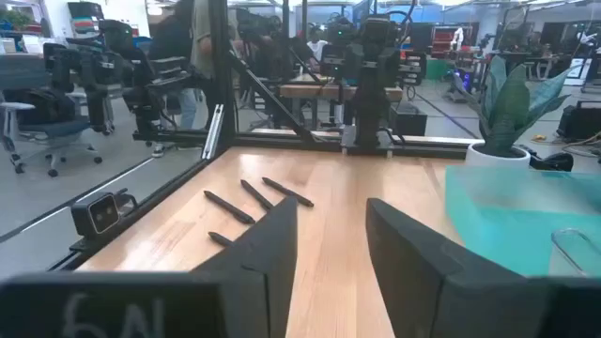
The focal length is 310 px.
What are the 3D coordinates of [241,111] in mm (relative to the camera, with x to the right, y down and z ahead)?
(-159, -159, 833)

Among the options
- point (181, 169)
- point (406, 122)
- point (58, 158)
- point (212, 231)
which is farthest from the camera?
point (58, 158)

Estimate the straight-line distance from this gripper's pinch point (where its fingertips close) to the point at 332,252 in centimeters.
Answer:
28.4

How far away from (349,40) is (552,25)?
14.044 ft

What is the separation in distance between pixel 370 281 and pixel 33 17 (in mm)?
4424

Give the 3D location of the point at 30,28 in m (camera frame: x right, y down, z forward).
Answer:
(-2.836, -1.483, 3.193)

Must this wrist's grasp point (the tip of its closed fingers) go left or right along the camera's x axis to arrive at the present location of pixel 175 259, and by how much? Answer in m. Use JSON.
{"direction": "left", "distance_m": 0.159}

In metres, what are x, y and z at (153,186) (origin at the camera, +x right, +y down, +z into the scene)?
(-0.296, 0.034, 0.615)

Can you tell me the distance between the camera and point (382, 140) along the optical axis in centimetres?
73.9

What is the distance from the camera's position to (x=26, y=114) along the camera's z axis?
241.5 centimetres

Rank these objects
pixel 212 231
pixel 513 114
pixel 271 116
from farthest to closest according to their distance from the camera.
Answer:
pixel 271 116 > pixel 513 114 > pixel 212 231

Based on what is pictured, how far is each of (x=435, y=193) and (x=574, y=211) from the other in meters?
0.203

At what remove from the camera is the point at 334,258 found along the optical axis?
0.367 m

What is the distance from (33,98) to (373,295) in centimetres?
312.5

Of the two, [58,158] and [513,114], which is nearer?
[513,114]

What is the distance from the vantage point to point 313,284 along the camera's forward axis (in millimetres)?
327

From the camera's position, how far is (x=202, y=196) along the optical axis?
520 millimetres

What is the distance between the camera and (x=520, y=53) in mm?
3596

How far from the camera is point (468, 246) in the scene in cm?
38.5

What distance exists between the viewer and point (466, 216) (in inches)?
15.61

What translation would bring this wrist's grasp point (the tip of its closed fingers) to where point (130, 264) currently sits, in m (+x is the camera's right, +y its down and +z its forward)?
(-0.210, 0.092, 0.246)

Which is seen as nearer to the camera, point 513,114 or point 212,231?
point 212,231

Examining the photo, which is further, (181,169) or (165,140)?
(165,140)

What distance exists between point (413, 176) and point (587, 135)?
3.973 m

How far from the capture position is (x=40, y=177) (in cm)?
227.3

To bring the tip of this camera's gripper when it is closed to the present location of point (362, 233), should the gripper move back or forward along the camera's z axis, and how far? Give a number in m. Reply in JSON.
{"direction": "forward", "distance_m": 0.307}

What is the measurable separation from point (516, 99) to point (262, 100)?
0.548 m
